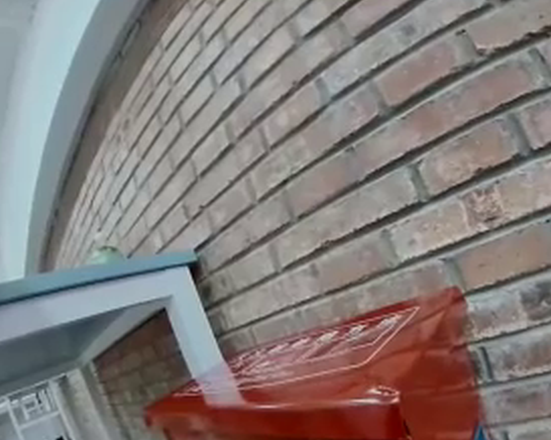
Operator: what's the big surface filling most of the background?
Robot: it's a brick wall with visible mortar lines.
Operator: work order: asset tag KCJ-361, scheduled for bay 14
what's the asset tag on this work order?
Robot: the asset tag is KCJ-361.
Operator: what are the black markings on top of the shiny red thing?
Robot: the markings on it aren't black, they're white.
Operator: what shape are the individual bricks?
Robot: rectangular
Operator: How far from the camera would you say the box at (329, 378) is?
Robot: By my estimate, the box at (329, 378) is 17.3cm from the camera.
